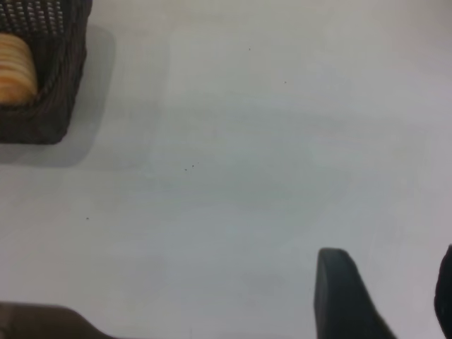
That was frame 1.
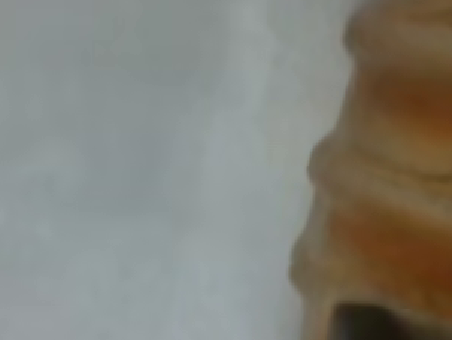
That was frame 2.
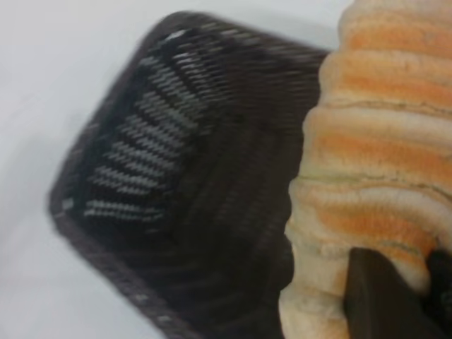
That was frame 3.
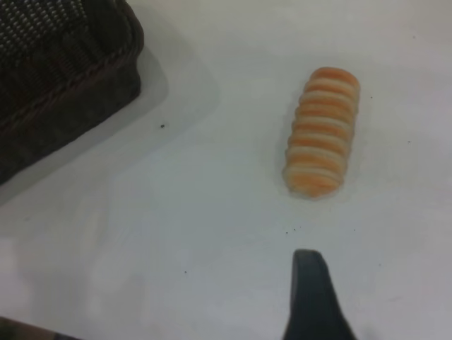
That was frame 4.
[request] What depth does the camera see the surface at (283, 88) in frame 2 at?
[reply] 0.156 meters
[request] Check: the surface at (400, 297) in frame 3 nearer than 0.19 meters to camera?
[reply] Yes
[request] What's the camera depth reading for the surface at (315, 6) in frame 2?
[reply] 0.154 meters
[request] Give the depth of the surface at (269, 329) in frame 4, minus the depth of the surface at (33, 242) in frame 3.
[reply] -0.063 meters
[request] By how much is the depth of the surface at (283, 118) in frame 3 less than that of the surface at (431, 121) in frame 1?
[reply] 0.126 meters
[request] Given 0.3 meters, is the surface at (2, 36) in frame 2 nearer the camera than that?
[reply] Yes
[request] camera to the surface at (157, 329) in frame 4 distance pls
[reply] 0.427 meters
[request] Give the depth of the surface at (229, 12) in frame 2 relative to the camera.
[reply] 0.156 meters
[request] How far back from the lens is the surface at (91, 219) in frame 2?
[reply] 0.163 meters
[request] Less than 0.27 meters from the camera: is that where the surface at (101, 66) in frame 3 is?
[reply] No
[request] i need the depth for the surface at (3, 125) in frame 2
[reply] 0.163 meters
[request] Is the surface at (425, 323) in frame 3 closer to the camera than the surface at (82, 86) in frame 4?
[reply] Yes
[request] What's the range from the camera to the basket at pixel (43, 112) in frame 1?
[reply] 0.398 meters
